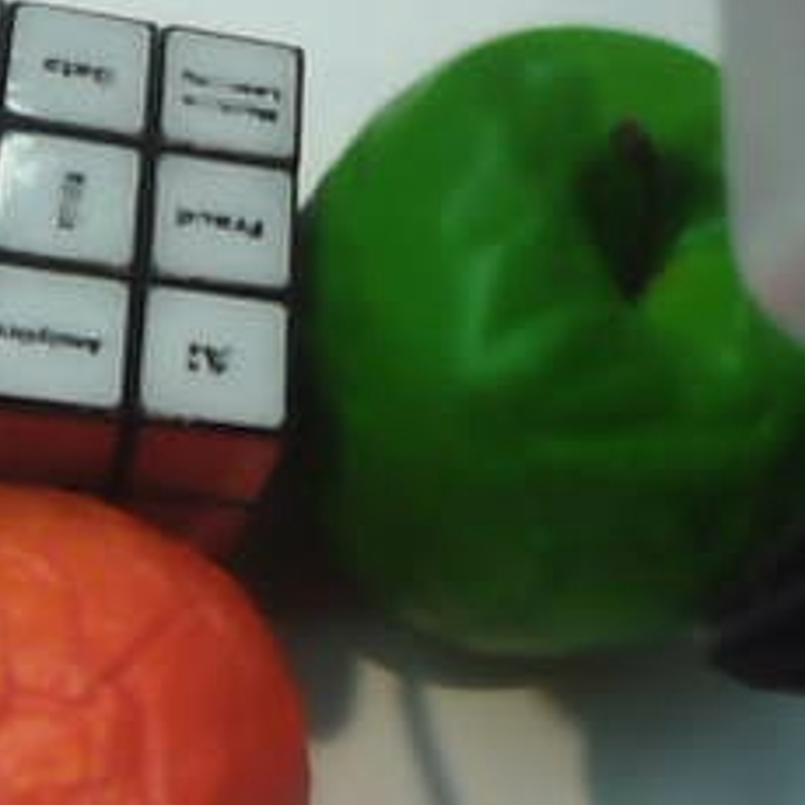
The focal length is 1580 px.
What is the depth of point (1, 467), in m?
0.19
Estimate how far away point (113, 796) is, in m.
0.15
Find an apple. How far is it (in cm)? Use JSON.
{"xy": [572, 425], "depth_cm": 18.1}
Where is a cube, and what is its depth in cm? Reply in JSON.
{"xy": [50, 257], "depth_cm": 18.3}
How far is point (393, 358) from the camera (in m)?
0.19
